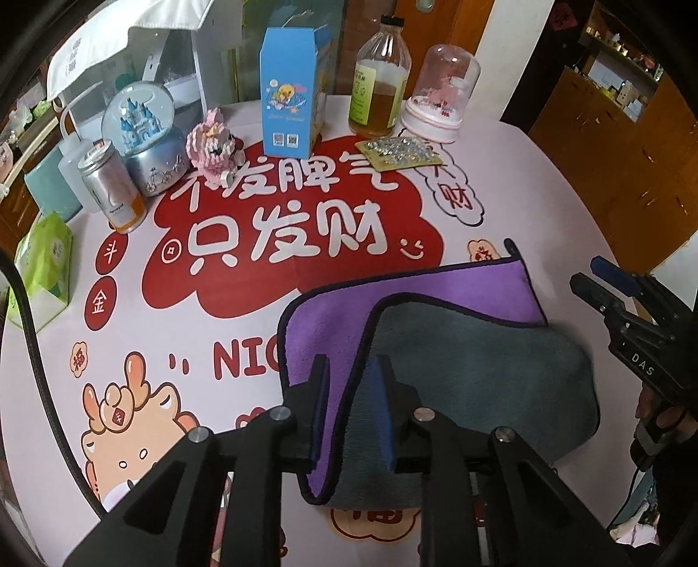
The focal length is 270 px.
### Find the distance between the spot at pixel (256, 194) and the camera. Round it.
Roughly 28 cm

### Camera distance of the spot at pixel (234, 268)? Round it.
Roughly 24 cm

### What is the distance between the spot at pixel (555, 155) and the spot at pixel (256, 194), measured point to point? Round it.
Roughly 211 cm

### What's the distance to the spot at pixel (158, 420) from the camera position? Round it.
Roughly 17 cm

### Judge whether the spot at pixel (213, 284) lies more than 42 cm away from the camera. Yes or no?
No

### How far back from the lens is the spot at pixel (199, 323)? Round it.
Roughly 21 cm

